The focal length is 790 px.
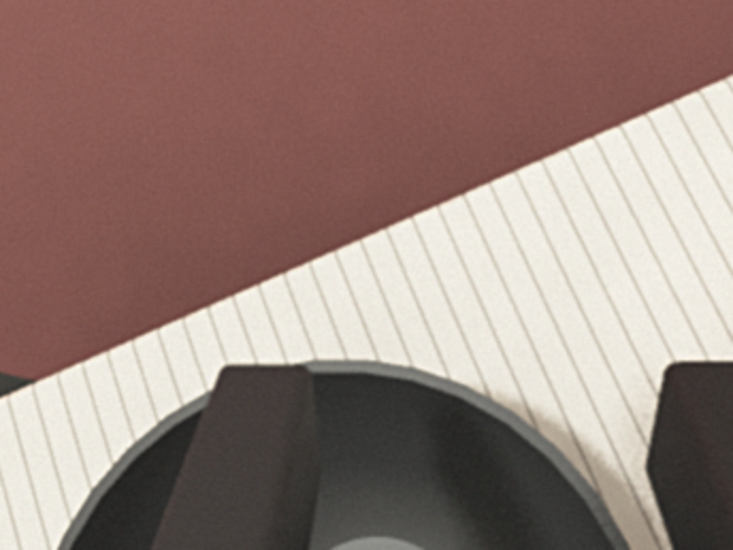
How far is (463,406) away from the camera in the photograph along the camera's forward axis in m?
0.181

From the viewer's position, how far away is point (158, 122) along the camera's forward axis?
0.727 meters

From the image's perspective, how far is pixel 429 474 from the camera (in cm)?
21.2

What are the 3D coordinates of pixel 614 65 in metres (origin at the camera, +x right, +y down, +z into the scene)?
(0.298, -0.250, 0.939)

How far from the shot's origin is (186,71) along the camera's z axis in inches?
26.69

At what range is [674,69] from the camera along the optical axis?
100.8 cm

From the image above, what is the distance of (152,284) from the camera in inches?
40.36

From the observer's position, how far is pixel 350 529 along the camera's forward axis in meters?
0.221

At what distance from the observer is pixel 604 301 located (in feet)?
0.750

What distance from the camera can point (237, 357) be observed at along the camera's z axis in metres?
0.247
